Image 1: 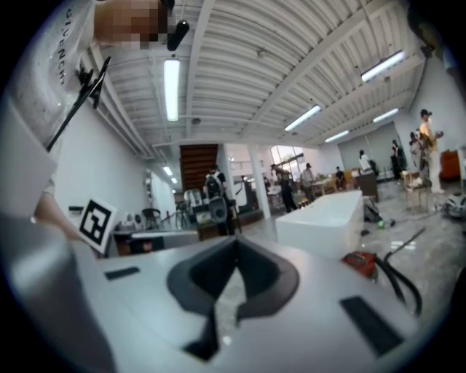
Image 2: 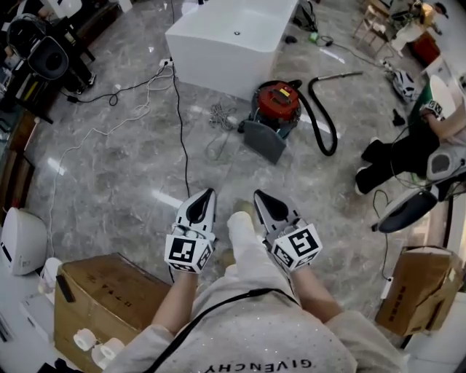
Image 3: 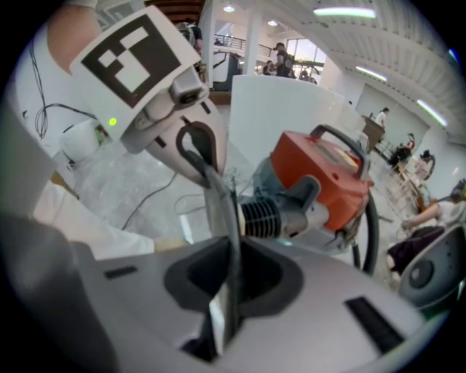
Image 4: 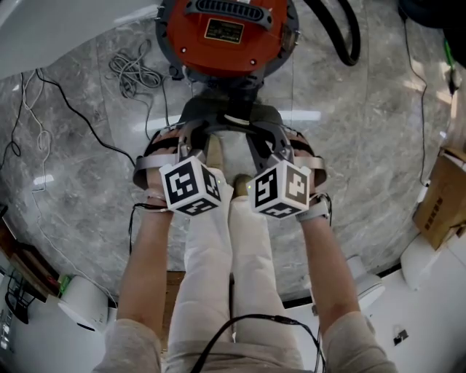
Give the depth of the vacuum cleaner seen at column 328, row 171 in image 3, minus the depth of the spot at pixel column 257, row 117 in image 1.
-2.46 m
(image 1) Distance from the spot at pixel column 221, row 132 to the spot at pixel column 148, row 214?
3.29 m
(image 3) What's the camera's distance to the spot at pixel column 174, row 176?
0.67 m
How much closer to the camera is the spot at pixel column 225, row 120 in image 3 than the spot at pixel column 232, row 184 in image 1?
1.96 m
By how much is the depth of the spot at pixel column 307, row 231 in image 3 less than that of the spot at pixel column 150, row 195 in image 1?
3.34 m
